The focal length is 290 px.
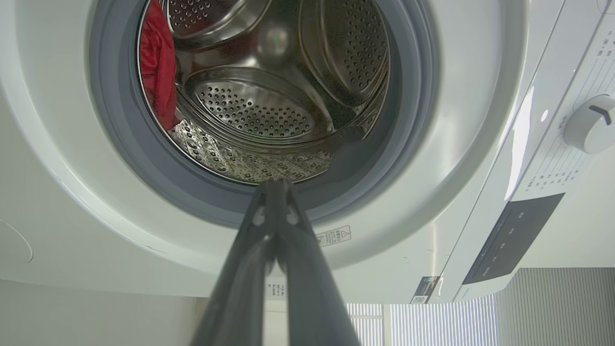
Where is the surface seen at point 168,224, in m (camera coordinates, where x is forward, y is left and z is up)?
(0.382, 0.190, -0.072)

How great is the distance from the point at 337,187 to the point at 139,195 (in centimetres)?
25.4

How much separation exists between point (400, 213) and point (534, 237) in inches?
7.74

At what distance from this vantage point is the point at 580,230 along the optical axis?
1.468 feet

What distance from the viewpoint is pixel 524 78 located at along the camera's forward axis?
0.278 m

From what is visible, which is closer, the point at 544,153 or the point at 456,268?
the point at 544,153

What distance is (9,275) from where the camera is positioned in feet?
1.365

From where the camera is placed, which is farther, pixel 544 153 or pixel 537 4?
pixel 544 153

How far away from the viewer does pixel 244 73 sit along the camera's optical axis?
65.9 cm

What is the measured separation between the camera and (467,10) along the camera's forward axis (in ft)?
0.845

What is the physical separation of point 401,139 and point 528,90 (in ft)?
0.397

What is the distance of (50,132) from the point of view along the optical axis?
298mm

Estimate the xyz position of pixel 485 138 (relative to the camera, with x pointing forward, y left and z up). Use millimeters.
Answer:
(312, -181, 35)

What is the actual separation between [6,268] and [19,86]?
34.0 cm

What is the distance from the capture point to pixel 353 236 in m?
0.398

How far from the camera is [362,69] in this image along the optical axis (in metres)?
0.645

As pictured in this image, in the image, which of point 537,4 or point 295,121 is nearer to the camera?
point 537,4

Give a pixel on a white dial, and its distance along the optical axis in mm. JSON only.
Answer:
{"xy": [596, 124], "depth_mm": 292}
